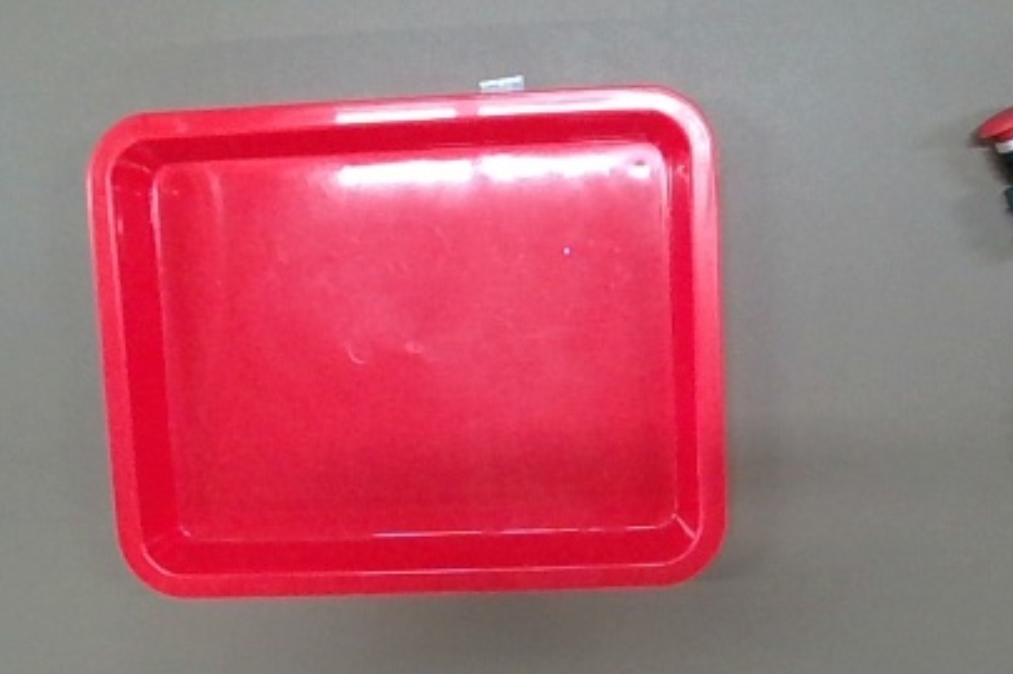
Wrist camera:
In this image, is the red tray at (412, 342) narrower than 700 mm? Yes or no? yes
